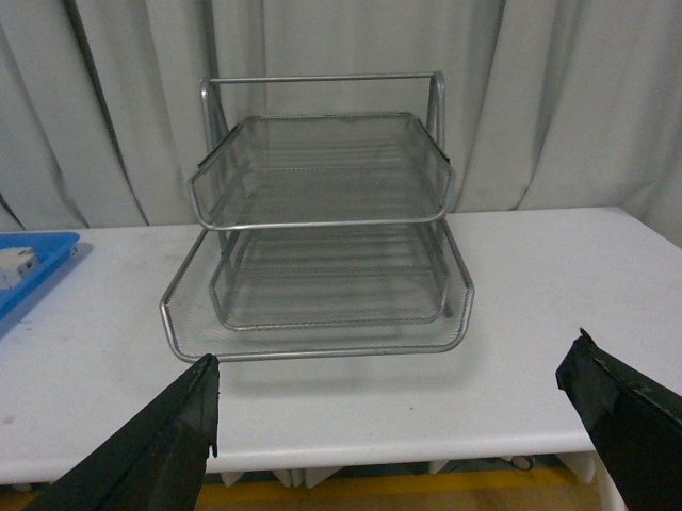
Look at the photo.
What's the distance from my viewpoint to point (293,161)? 73 centimetres.
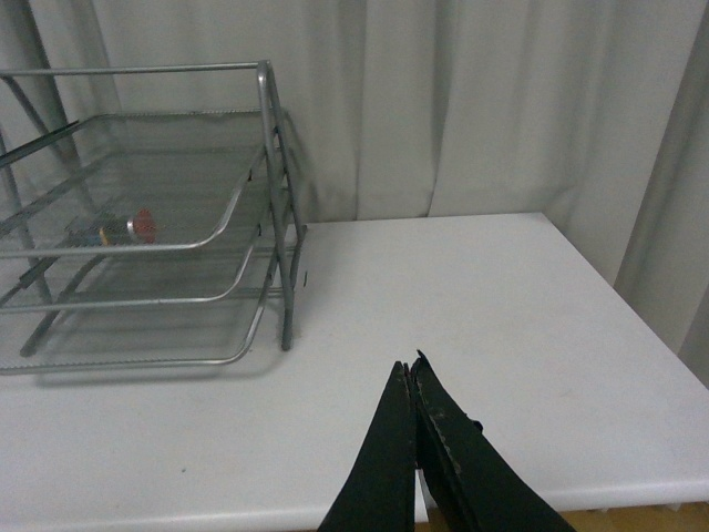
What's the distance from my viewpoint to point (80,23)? 52 centimetres.
